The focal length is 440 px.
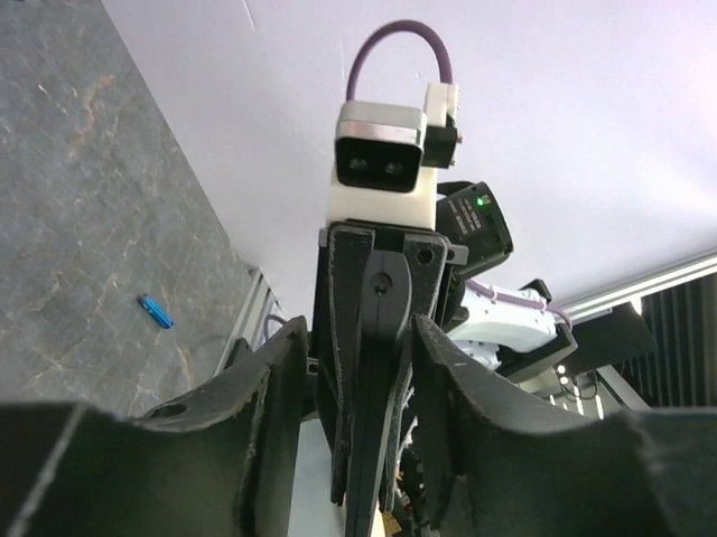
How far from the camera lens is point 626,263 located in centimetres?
81.5

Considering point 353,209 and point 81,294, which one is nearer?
point 353,209

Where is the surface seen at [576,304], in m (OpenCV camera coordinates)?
(0.399, 0.067, 0.828)

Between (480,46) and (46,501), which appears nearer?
(46,501)

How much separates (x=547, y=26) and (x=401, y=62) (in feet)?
0.718

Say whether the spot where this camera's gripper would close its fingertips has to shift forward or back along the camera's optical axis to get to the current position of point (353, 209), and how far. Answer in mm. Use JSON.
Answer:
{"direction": "forward", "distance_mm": 79}

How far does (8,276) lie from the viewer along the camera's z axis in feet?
0.946

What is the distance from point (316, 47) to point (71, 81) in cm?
32.7

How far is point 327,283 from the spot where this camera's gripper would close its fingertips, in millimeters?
76

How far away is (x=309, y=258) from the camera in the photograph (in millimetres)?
773

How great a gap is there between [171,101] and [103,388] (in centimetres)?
45.9

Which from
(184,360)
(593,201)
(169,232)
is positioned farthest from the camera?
(593,201)

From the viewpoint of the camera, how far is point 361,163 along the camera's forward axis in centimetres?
21.3

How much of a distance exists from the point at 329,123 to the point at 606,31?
432mm

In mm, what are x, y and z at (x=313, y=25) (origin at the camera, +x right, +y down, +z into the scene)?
(-75, -348, 620)

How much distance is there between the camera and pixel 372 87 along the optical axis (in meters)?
0.664

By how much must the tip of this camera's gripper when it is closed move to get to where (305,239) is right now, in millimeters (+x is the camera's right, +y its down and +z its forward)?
(-101, -70, 605)

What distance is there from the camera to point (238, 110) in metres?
0.653

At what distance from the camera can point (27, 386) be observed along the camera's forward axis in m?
0.274

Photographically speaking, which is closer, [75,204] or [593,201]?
[75,204]

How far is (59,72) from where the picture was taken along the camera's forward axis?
42.2 cm

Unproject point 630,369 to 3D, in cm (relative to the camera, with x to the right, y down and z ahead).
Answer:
(239.0, 90.7, 393.0)

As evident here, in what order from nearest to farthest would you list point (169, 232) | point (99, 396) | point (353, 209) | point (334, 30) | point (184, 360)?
point (353, 209)
point (99, 396)
point (184, 360)
point (169, 232)
point (334, 30)

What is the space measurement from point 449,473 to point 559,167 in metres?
0.735

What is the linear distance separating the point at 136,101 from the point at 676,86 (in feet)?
2.594

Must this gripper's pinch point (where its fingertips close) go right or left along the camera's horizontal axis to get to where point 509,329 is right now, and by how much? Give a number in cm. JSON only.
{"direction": "right", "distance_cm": 15.0}

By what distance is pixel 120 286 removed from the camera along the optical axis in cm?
39.5
